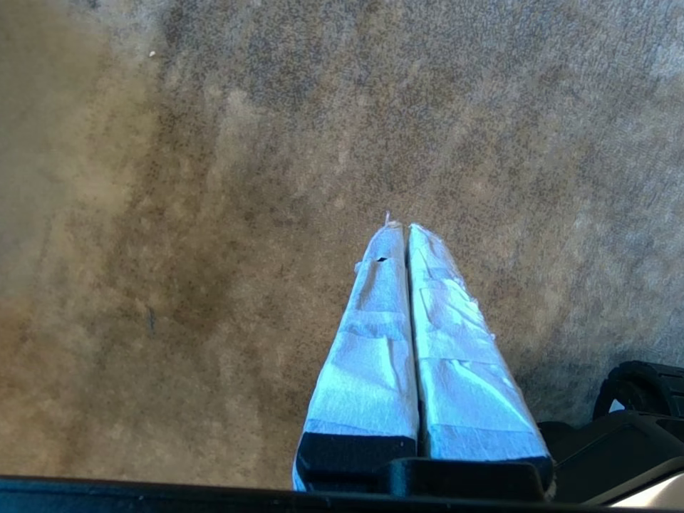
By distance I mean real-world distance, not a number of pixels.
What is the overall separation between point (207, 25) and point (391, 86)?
0.664ft

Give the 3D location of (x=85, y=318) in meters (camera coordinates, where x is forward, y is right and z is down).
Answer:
(0.540, -0.297, 0.072)

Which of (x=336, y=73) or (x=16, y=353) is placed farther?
(x=16, y=353)

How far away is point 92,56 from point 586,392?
0.677 m

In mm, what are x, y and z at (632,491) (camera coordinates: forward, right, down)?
(298, 195, 159)

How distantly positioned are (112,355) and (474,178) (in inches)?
18.28

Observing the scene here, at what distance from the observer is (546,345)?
0.535 metres

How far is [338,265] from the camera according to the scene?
0.525 m

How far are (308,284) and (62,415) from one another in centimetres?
33.7

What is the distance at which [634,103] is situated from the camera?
0.488 meters

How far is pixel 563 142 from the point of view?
49.7cm

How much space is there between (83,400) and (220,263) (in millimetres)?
238

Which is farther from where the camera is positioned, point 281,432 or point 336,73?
point 281,432

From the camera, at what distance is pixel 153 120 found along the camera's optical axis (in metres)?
0.505

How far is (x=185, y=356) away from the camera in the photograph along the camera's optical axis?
1.788 feet

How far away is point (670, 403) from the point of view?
1.398ft

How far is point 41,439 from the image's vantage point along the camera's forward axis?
0.564 metres

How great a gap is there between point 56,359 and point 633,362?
0.661 metres

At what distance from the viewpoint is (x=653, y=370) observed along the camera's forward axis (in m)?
0.461

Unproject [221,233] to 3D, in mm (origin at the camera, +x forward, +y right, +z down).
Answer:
(522, -136, -26)

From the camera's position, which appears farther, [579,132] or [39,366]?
[39,366]
